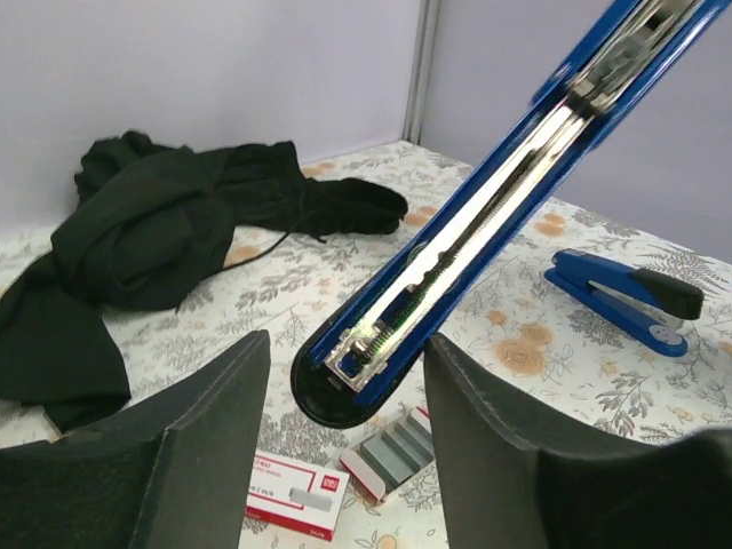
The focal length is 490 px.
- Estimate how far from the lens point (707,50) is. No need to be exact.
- Maybe 619 mm.
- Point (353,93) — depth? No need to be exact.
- Roughly 828 mm.
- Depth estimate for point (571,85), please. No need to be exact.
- Approximately 171 mm.
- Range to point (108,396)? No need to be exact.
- It's roughly 330 mm from the lens.
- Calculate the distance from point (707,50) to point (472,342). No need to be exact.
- That's roughly 505 mm.
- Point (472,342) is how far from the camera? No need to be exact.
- 441 mm, roughly.
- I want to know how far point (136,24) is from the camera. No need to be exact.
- 546 mm or so.
